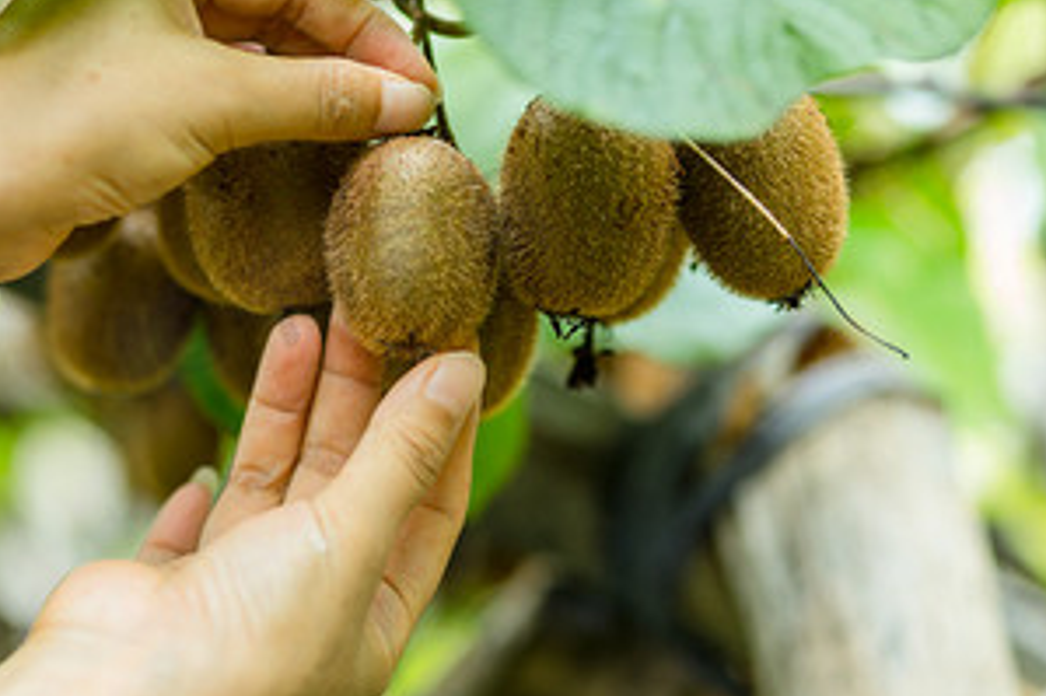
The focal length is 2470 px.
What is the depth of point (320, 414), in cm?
72.0
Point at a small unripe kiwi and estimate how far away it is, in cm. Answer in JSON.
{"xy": [585, 211], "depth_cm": 63.8}
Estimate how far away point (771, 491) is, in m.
1.035
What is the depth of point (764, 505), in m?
1.036
